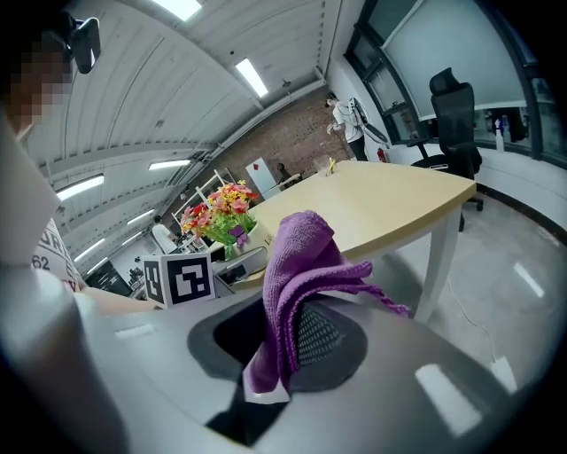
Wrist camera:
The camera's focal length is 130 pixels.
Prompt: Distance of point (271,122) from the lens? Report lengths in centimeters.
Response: About 344.3 centimeters

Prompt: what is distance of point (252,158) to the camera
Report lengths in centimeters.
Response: About 402.4 centimeters

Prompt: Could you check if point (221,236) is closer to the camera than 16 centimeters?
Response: No

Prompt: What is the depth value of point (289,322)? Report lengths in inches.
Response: About 3.5 inches

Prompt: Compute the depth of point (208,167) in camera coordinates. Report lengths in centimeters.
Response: About 439.2 centimeters

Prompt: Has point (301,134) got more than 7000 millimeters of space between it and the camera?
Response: No

